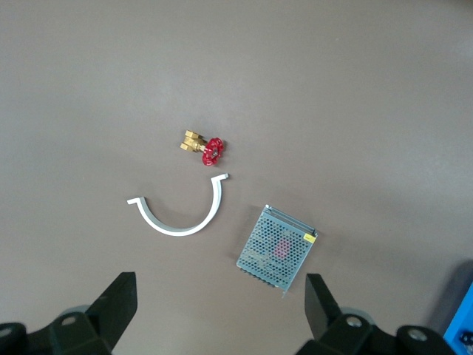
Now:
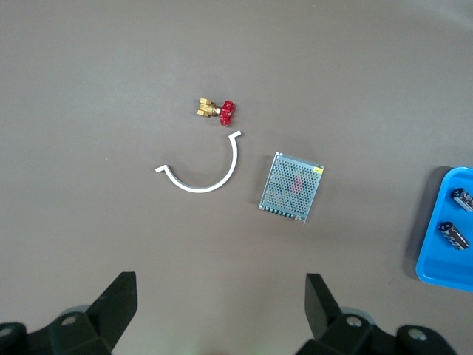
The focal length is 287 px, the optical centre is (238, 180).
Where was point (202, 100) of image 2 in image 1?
[187, 133]
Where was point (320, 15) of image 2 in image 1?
[342, 51]
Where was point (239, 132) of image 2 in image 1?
[225, 175]
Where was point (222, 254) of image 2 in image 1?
[188, 307]
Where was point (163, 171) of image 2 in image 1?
[135, 204]
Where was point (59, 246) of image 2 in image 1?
[23, 261]
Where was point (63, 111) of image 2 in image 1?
[47, 121]
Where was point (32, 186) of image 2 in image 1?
[7, 194]
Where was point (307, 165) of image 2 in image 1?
[298, 229]
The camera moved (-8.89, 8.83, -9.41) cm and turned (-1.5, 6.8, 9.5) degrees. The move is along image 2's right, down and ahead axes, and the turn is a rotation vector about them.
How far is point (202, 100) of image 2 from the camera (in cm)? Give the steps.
Match in image 1: (187, 133)
Lens distortion: small
Corrected for the turn = (187, 133) rotated by (1.5, -6.8, -9.5) degrees = (143, 136)
Disparity in x = 143 - 202 = -59 px
Pixels from centre = 143 - 238 = -95 px
Depth = (focal length * move right - pixels from centre * move ahead) / disparity = (287 * (-8.89) - (-95) * (-9.41)) / (-59) = (-2551.43 - 893.95) / (-59) = -3445.38 / (-59) = 58.4 cm
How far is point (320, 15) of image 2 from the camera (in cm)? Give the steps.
Match in image 1: (342, 51)
Lens distortion: small
Corrected for the turn = (342, 51) rotated by (1.5, -6.8, -9.5) degrees = (284, 34)
Disparity in x = 284 - 320 = -36 px
Pixels from centre = 284 - 238 = 46 px
Depth = (focal length * move right - pixels from centre * move ahead) / disparity = (287 * (-8.89) - 46 * (-9.41)) / (-36) = (-2551.43 - (-432.86)) / (-36) = -2118.57 / (-36) = 58.8 cm
